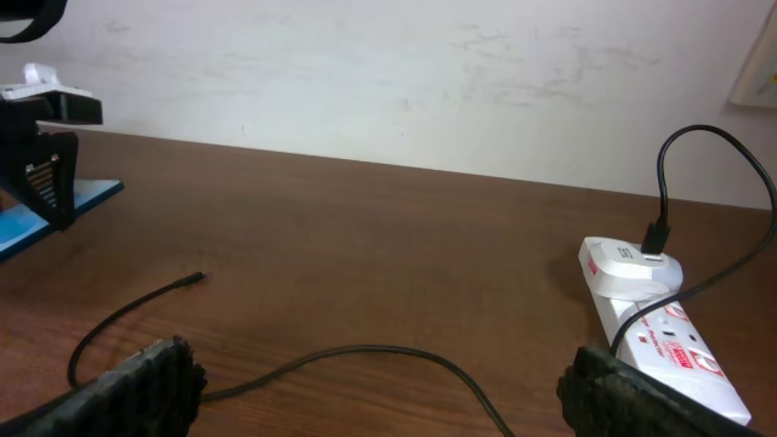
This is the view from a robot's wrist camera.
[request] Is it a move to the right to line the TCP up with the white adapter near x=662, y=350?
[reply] Yes
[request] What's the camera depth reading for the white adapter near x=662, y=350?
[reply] 28.6 cm
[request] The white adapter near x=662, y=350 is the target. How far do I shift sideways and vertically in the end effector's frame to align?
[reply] 20.2 cm right, then 13.6 cm down
